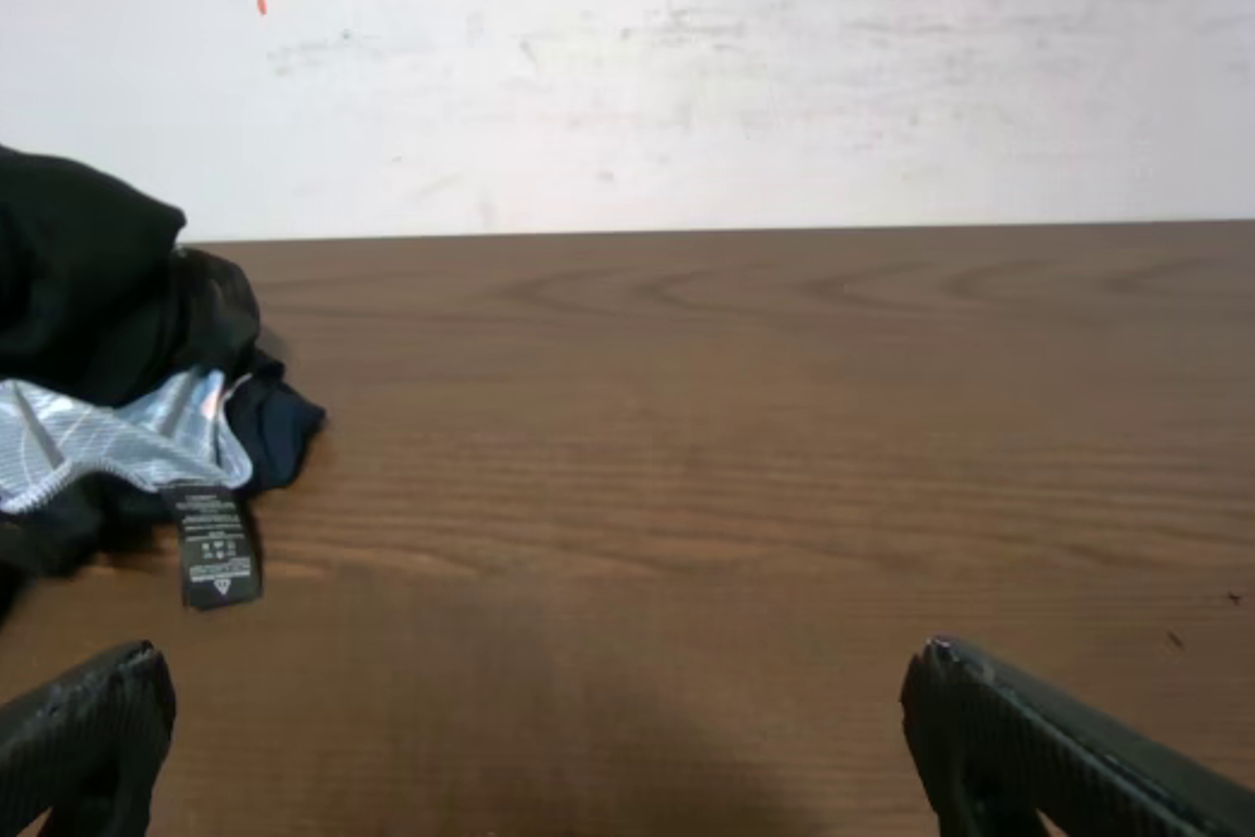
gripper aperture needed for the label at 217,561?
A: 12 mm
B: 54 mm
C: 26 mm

C

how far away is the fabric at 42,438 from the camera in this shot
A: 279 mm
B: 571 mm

A

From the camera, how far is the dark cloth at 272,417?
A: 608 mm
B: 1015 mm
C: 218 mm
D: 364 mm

D

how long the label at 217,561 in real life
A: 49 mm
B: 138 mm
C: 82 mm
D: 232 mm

A

